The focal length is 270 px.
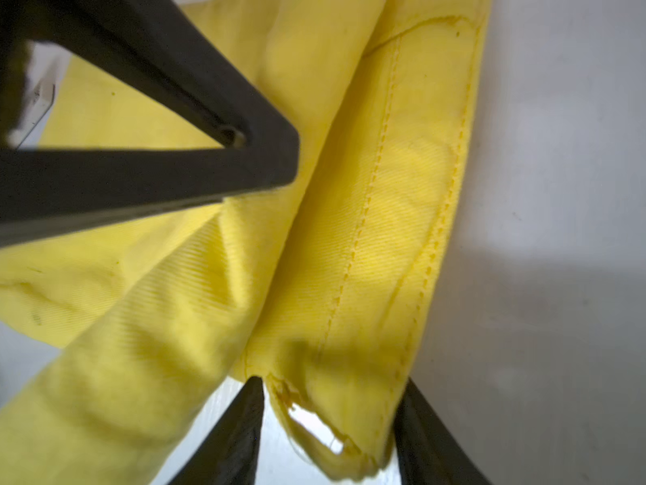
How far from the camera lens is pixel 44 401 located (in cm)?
8.4

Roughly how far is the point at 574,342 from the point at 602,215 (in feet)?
0.133

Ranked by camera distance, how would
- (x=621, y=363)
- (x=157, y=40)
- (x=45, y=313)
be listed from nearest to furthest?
(x=157, y=40) → (x=621, y=363) → (x=45, y=313)

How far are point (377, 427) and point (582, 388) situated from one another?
0.218ft

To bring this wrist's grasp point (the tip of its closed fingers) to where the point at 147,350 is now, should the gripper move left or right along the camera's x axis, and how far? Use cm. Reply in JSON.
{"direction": "left", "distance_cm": 5.7}

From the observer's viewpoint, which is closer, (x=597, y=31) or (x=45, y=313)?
(x=597, y=31)

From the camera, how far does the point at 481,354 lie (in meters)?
0.101

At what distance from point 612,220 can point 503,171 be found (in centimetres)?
3.6

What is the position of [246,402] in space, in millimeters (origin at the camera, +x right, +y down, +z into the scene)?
(-23, 45, 82)

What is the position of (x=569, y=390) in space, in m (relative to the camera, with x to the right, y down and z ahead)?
(0.080, 0.045, 0.089)

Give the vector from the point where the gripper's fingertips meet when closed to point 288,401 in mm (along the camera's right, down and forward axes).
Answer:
(-13, 8, 10)

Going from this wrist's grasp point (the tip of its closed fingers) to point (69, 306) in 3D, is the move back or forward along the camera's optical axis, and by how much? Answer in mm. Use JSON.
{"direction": "forward", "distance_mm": 78}

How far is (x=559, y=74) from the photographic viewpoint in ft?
0.336

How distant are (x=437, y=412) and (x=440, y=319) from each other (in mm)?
32

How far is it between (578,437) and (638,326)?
0.122 feet

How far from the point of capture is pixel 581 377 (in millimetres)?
88

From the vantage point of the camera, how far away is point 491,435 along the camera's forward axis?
0.096m

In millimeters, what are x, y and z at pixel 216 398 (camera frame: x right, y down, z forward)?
(-61, 83, 156)

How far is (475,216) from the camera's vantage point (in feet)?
0.355

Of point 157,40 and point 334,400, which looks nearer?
point 157,40

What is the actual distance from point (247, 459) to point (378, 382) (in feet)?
0.153

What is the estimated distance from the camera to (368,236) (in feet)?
0.335

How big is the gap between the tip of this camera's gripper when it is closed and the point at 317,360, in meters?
0.011

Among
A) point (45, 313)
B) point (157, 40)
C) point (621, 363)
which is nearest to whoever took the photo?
point (157, 40)

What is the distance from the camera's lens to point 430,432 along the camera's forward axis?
7.2 centimetres

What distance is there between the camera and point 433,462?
6.6 cm

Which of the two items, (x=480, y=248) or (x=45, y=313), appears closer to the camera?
(x=480, y=248)
